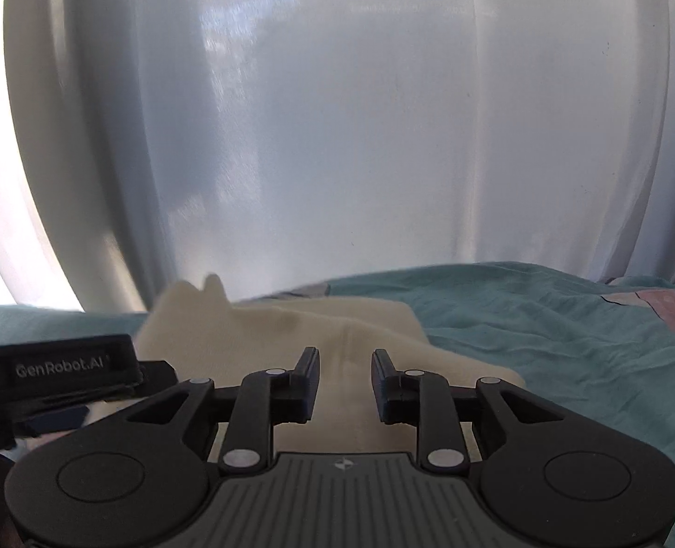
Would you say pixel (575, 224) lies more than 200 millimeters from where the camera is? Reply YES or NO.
YES.
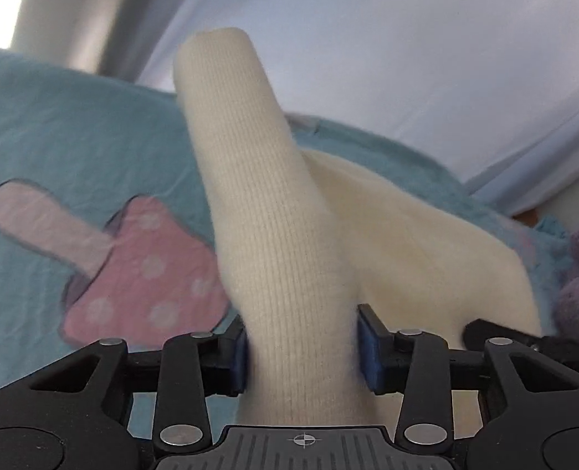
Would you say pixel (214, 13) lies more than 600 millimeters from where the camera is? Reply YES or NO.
NO.
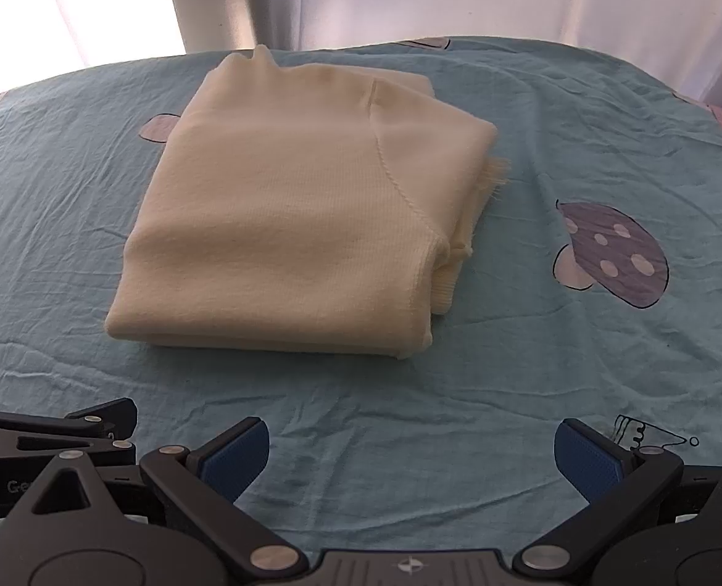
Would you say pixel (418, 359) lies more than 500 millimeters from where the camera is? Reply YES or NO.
NO.
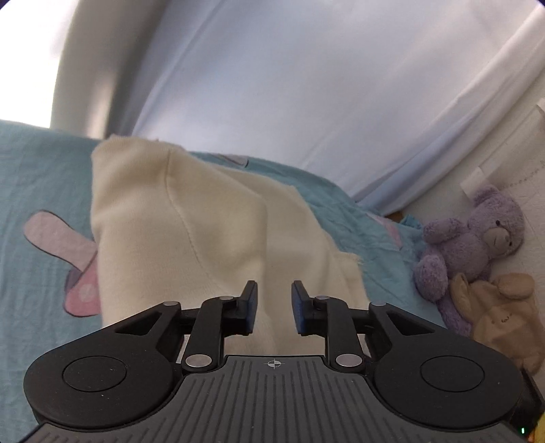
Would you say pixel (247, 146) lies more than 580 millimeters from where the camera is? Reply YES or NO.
NO.
